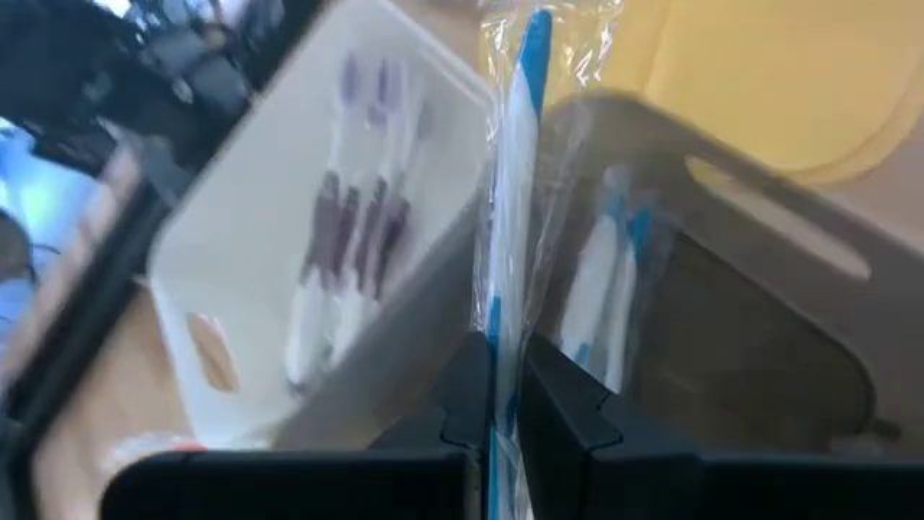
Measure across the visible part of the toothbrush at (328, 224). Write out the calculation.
Real span: about 1.9 cm
Edge pixels: (313, 221), (348, 229)
Span in the image = sqrt((348 - 313)^2 + (229 - 221)^2) = 36 px
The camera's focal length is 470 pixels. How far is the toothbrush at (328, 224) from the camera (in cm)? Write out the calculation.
Distance = focal length * real span / span in the image = 470 * 1.9 / 36 = 24.8 cm
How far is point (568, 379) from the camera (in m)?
0.079
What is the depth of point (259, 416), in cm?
22.4
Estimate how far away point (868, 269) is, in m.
0.167
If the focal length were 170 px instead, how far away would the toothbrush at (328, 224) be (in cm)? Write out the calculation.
Distance = focal length * real span / span in the image = 170 * 1.9 / 36 = 9.0 cm
